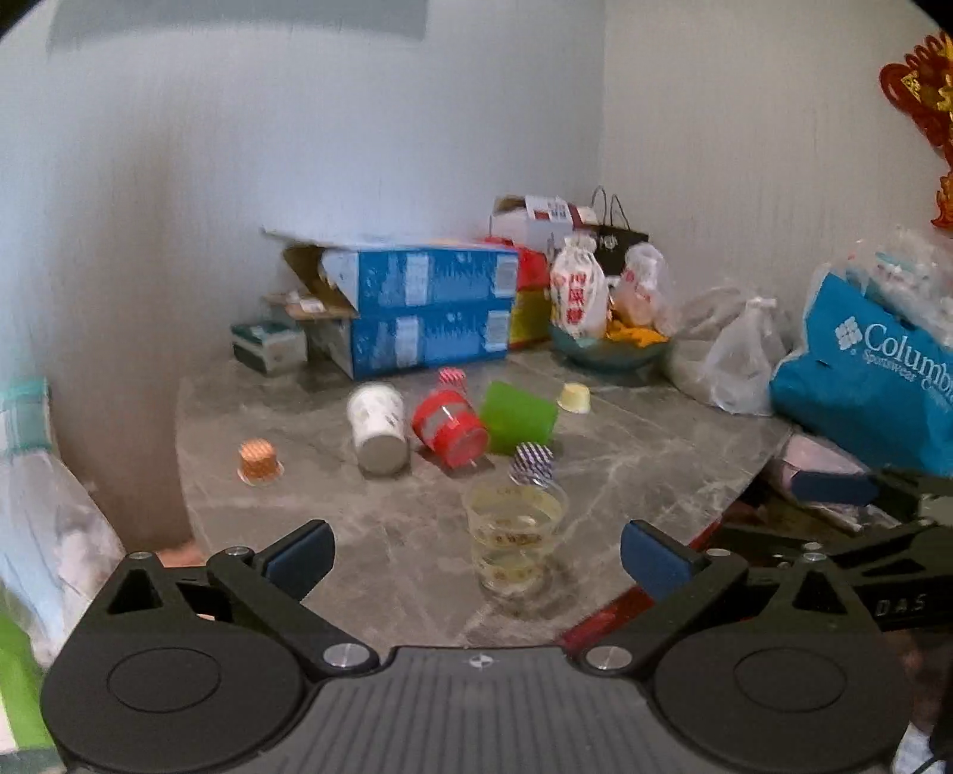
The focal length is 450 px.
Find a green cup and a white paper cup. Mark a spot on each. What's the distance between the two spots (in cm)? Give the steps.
Green cup: at (517, 417), depth ≈ 49.8 cm
White paper cup: at (375, 406), depth ≈ 47.0 cm
Offset in the image plane ≈ 15.5 cm
Depth offset = 49.8 - 47.0 = 2.8 cm
Total distance = √(offset in the image plane² + depth offset²) = √(15.5² + 2.8²) = 15.8 cm
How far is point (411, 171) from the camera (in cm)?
85.1
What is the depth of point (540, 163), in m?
1.042
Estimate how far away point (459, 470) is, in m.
0.481
